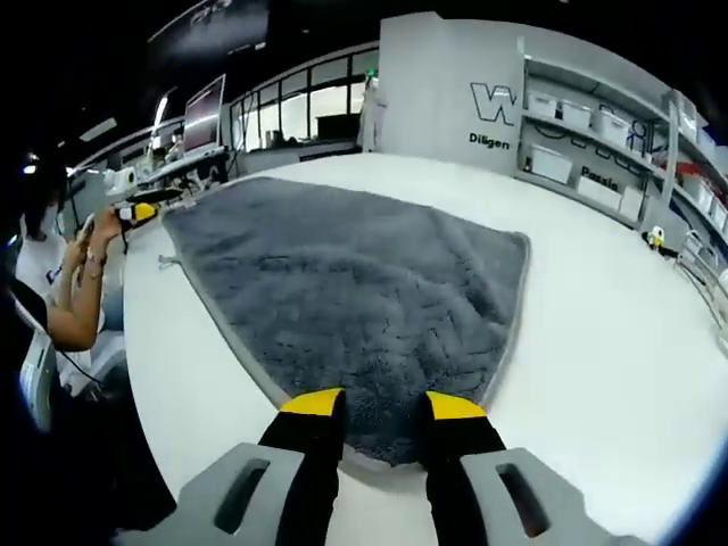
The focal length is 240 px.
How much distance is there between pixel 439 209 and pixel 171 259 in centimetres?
40.9

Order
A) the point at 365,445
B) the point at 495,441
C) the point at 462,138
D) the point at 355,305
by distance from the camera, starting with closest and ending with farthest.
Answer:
1. the point at 495,441
2. the point at 365,445
3. the point at 355,305
4. the point at 462,138

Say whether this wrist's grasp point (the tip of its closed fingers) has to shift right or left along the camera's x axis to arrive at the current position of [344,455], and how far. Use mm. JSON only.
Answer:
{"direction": "left", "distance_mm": 27}

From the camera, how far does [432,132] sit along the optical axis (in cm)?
231.7

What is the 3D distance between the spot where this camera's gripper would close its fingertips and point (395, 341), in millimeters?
26

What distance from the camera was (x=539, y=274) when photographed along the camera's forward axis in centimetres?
22.5

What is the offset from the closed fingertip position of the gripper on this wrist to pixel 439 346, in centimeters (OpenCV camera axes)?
(2.6, -1.7, 1.3)

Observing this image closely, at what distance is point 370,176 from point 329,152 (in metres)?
2.178

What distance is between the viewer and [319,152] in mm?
2239

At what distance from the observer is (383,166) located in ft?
2.476

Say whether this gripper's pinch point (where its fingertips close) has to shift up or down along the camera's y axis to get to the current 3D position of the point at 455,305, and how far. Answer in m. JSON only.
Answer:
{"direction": "up", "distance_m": 0.039}

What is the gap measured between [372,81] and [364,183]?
2612mm

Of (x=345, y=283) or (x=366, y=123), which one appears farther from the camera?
(x=366, y=123)

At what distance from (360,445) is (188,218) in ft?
1.619

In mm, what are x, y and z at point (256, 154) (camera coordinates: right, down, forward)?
(-1440, -1541, 2299)

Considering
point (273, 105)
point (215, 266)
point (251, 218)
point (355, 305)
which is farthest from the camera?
point (273, 105)

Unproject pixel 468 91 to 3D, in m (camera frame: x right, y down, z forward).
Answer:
(0.978, -2.083, 1.852)

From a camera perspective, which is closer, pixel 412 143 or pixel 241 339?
pixel 241 339

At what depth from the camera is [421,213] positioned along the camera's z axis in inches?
13.36

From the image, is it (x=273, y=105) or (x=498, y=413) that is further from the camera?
(x=273, y=105)

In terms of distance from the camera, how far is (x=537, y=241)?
30.1 centimetres

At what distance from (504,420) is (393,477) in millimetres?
67

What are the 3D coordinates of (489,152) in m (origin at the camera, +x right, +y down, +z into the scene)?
(1.218, -1.424, 2.141)

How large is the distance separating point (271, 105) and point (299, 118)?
1.118 meters

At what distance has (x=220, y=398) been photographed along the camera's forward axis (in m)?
0.108

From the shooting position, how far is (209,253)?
24.0 centimetres

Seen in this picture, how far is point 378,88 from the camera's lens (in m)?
2.158
